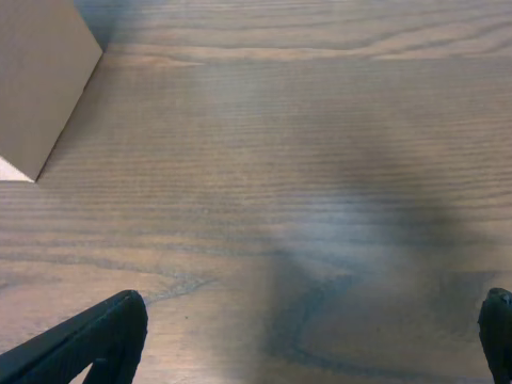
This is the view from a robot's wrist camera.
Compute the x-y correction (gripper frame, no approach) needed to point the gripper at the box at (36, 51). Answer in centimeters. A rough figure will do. It's 18 cm left and 6 cm up in the gripper's frame.
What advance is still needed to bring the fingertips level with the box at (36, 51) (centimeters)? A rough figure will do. Around 17 cm forward.
